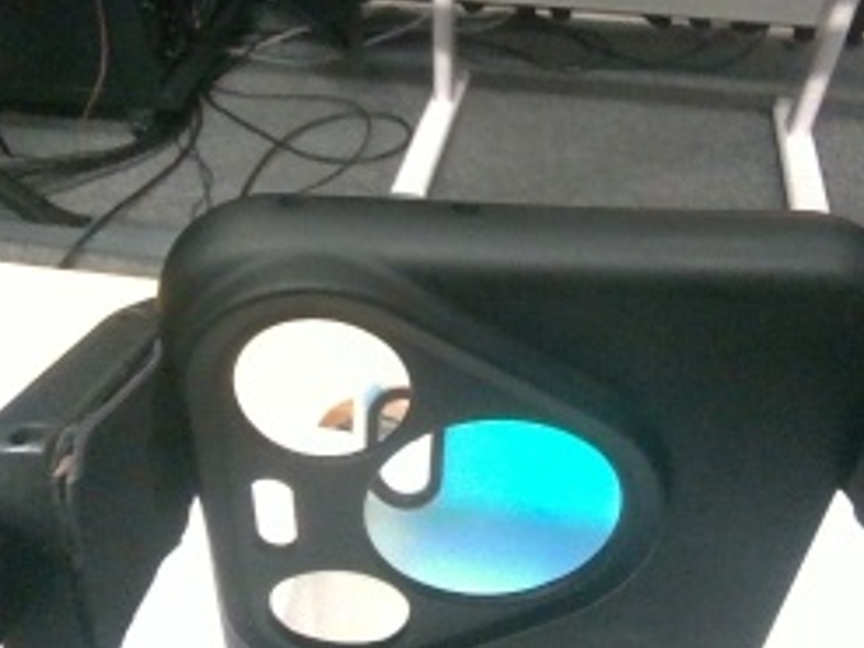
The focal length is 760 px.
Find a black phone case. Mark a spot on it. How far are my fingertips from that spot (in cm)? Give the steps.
Where the fingertips would meet: at (495, 337), depth ~ 11.2 cm
Black phone case: at (536, 467), depth ~ 8.3 cm
Ahead = object depth - fingertip depth = 8.3 - 11.2 = -2.9 cm
Right of the fingertips ~ 0.2 cm
Down from the fingertips ~ 1.2 cm
Distance = sqrt(ahead**2 + right**2 + down**2) = sqrt((-2.9)**2 + 0.2**2 + 1.2**2) = 3.1 cm
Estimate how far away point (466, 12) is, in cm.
202.7
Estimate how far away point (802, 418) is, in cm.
7.9
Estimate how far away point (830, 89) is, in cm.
176.3
